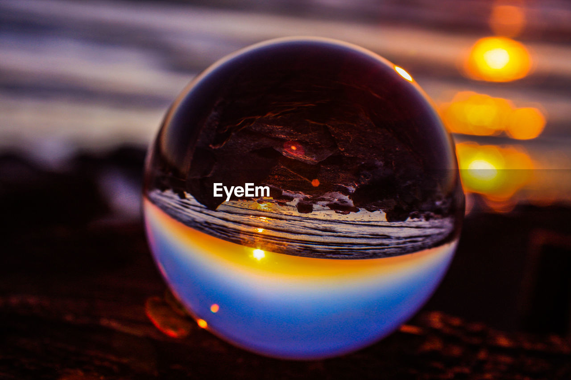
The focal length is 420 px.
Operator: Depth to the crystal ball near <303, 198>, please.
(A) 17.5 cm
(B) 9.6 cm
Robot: B
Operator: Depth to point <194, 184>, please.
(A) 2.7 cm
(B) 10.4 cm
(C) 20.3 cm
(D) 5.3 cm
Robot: B
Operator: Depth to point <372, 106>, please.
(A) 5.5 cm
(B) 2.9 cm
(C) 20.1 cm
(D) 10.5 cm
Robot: D
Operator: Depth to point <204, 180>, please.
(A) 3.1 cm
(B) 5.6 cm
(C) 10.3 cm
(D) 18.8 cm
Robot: C
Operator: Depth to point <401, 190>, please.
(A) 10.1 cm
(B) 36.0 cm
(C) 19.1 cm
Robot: A
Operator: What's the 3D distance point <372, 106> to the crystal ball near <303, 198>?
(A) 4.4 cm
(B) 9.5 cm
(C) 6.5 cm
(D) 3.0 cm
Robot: D
